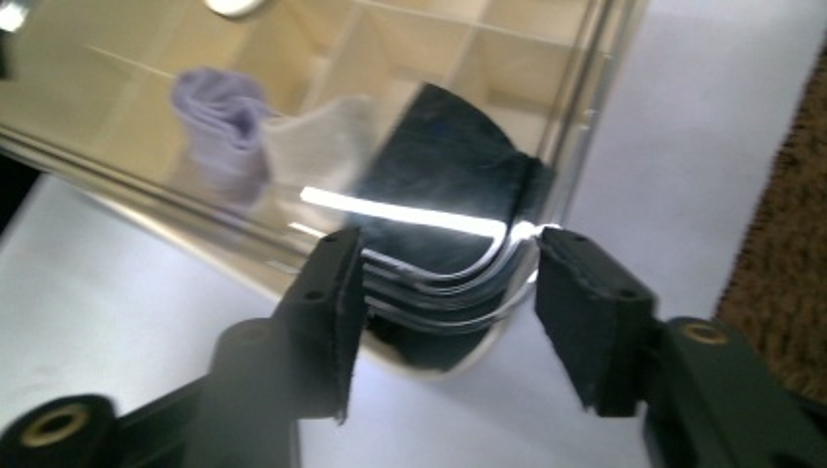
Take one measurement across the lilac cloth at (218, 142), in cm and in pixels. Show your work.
Physical size ~ 5.2 cm
Opposite edges: (214, 192), (224, 73)
Size in the image = sqrt((224 - 214)**2 + (192 - 73)**2) = 119 px
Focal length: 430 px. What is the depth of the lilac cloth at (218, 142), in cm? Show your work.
Depth = focal length * physical size / size in the image = 430 * 5.2 / 119 = 18.8 cm
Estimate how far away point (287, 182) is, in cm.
17.2
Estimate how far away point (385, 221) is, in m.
0.133
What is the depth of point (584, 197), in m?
0.189
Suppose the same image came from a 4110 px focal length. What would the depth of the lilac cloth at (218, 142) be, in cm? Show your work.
Depth = focal length * physical size / size in the image = 4110 * 5.2 / 119 = 179.6 cm
